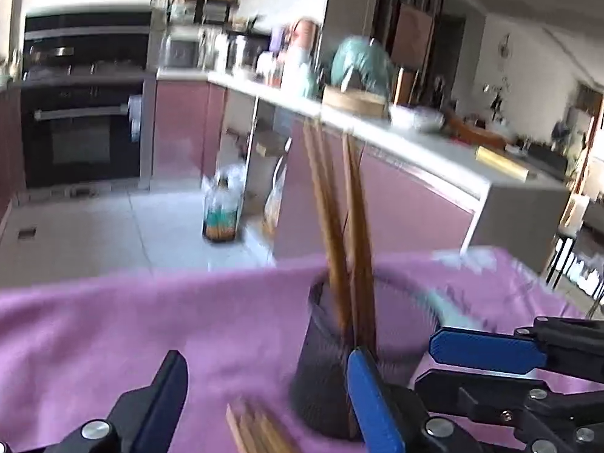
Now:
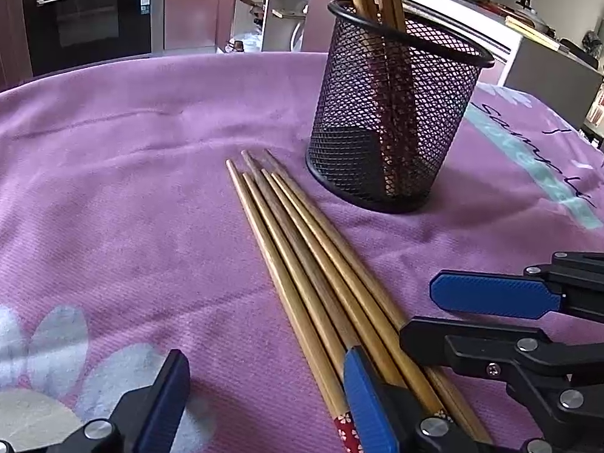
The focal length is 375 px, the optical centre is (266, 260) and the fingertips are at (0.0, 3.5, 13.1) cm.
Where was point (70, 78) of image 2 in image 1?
[83, 296]
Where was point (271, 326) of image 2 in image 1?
out of view
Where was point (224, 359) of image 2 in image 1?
out of view
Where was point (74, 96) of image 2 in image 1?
[88, 317]
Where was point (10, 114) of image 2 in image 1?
[31, 325]
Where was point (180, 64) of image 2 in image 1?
[178, 289]
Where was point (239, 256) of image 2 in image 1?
out of view
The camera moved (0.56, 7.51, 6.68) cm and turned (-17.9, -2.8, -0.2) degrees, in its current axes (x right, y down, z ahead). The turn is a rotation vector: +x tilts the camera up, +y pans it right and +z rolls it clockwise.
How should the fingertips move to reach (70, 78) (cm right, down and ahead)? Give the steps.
Match in image 1: (83, 296)
Lens distortion: too large to triangulate
Depth by eye ≈ 23.4 cm
Right of the camera ≈ -15.0 cm
Down from the camera ≈ -14.0 cm
From the fingertips = (right, down, depth) - fingertips = (-15.0, -14.0, 23.4) - (0.0, 3.5, 13.1) = (-15.0, -17.5, 10.3) cm
Is that point where the fingertips would close? no
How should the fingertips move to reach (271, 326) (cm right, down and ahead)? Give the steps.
Match in image 1: out of view, so can't triangulate
Depth by eye ≈ 13.7 cm
Right of the camera = (x - centre x) · depth / focal length = (271 - 266) · 13.7 / 375 = 0.2 cm
Down from the camera = (y - centre y) · depth / focal length = (326 - 260) · 13.7 / 375 = 2.4 cm
From the fingertips = (right, down, depth) - fingertips = (0.2, 2.4, 13.7) - (0.0, 3.5, 13.1) = (0.2, -1.1, 0.6) cm
Is that point where the fingertips would close? maybe
